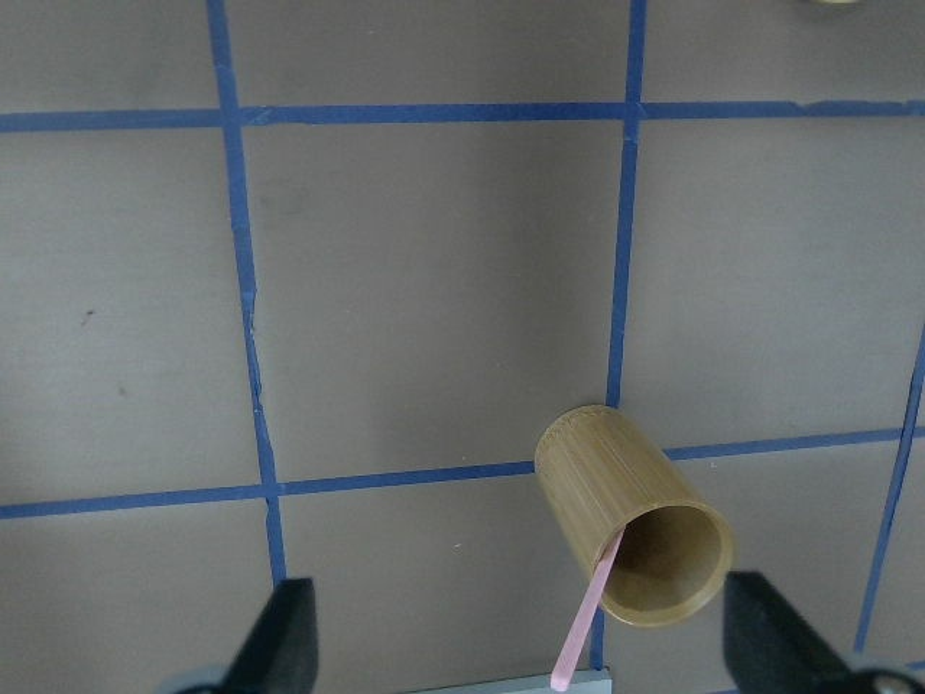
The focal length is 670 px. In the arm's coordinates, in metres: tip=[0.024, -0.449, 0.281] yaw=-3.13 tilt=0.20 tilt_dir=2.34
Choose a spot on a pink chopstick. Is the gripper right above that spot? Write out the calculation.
Pink chopstick: at (564, 671)
Going straight down, the gripper lands at: (421, 325)
Offset right in the image ≈ 0.040 m
Offset up in the image ≈ -0.103 m
Image right, in the arm's axes = (cos(yaw), sin(yaw)) = (cos(-3.13), sin(-3.13)) = (-1.000, -0.012)
Image up, in the arm's axes = (-sin(yaw), cos(yaw)) = (0.012, -1.000)
Move = offset right · image right + offset up · image up = 0.040 · (-1.000, -0.012) + (-0.103) · (0.012, -1.000) = (-0.041, 0.103) m
Goal = tip + move = (0.024, -0.449) + (-0.041, 0.103) = (-0.017, -0.346) m
Distance to move = √((-0.041)² + 0.103²) = 0.111 m
Lined up (within 0.02 m)? 0.111 ≥ 0.02, so no
